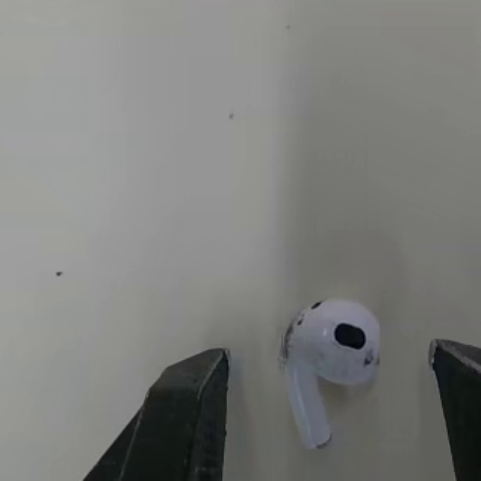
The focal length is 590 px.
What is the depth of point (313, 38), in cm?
9.1
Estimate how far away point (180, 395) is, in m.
0.077
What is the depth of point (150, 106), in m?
0.093
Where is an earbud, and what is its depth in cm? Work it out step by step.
Location: (332, 341)
Edges: (286, 374), (374, 374)
Size in the image = 374 - 286 = 88 px
Physical size ≈ 1.5 cm
Depth = focal length · physical size / size in the image = 590 · 1.5 / 88 = 10.1 cm
